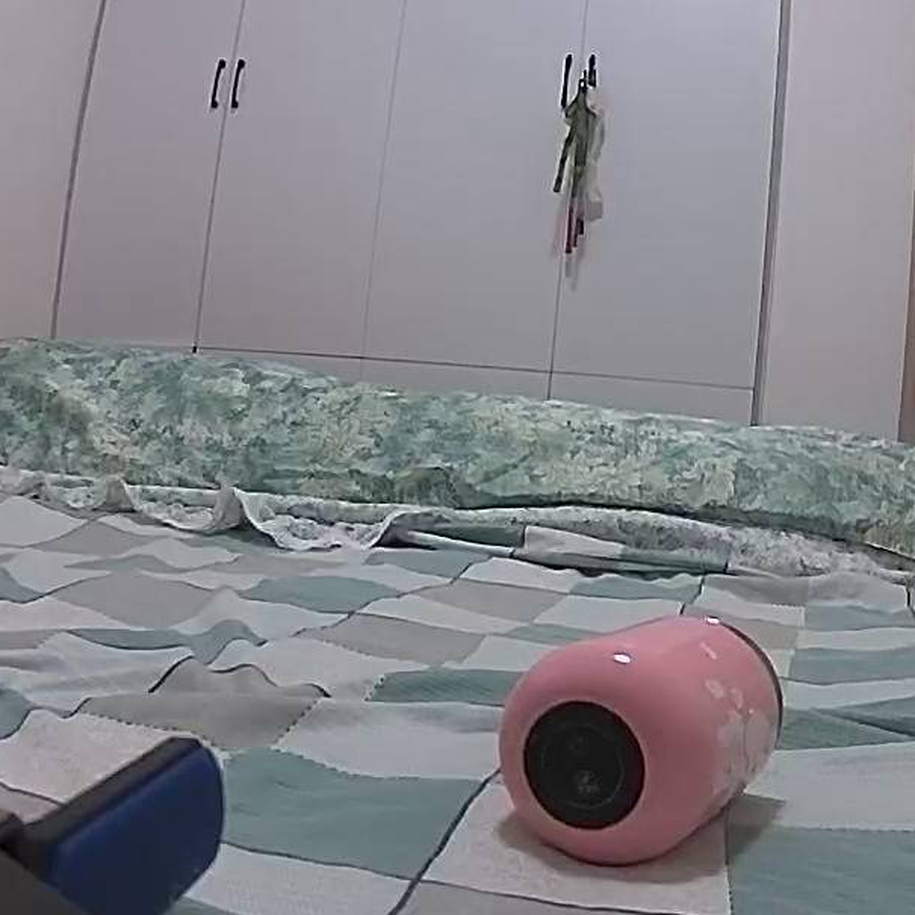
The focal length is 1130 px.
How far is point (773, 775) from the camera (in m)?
0.488
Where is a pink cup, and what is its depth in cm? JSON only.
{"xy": [635, 732], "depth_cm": 37.3}
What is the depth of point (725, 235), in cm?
234.4
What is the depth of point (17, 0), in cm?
224.3
